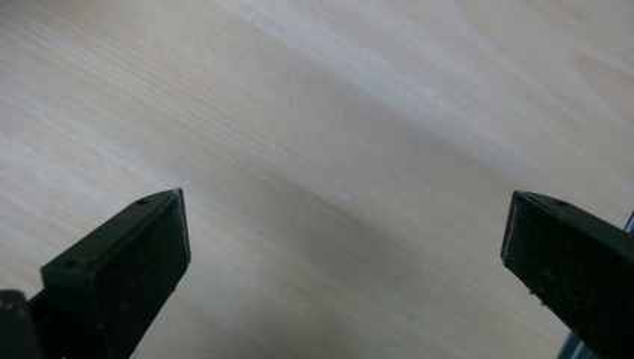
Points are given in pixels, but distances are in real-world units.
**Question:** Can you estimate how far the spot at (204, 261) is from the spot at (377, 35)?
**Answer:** roughly 129 millimeters

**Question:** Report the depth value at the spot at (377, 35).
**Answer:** roughly 148 millimeters

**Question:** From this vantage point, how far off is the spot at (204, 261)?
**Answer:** roughly 144 millimeters

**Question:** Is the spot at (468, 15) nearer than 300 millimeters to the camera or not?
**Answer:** yes

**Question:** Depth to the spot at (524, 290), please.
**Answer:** roughly 152 millimeters

